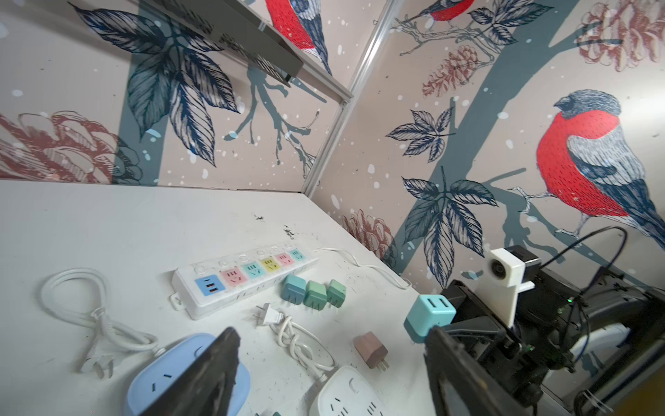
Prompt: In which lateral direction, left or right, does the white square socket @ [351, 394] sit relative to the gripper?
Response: Right.

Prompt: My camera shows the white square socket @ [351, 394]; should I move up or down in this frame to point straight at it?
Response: Down.

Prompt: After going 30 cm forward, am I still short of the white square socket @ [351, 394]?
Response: No.

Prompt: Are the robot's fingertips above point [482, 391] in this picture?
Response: Yes.

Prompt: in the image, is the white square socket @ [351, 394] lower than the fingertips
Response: Yes.

